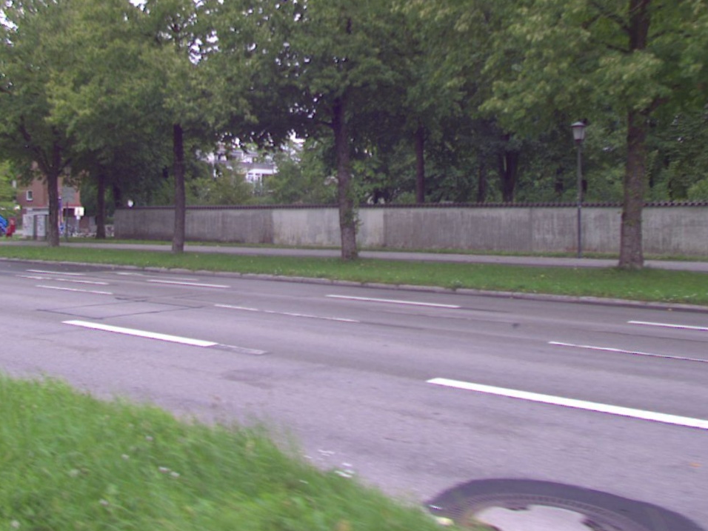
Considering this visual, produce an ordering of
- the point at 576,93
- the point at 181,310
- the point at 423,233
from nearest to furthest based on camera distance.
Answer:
the point at 181,310 → the point at 576,93 → the point at 423,233

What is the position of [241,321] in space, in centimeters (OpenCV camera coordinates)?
(-167, 80, 1085)

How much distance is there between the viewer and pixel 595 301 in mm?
15136

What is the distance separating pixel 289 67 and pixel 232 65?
151 centimetres

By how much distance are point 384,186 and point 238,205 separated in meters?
22.7

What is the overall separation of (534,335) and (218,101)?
11285mm

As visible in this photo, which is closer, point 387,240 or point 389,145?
point 387,240

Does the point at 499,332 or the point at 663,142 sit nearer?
the point at 499,332

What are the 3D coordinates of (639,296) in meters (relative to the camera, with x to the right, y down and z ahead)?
(5.43, 0.55, 14.88)

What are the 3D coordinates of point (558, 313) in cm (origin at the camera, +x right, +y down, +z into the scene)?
(341, 77, 1294)

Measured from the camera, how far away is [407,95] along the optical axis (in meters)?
19.7

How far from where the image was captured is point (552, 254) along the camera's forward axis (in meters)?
25.0

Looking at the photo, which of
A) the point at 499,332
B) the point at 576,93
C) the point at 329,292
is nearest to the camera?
the point at 499,332

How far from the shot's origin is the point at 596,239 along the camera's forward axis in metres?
29.2

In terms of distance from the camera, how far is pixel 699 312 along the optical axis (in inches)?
547

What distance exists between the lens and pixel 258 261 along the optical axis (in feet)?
79.1

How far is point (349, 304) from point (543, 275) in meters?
6.78

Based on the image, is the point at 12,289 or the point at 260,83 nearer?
the point at 12,289

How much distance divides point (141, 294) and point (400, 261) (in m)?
9.57

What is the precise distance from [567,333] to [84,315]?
7.19m

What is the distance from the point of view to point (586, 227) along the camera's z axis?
29410 millimetres

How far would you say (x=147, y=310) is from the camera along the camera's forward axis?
12.2 metres

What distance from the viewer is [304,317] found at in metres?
11.4
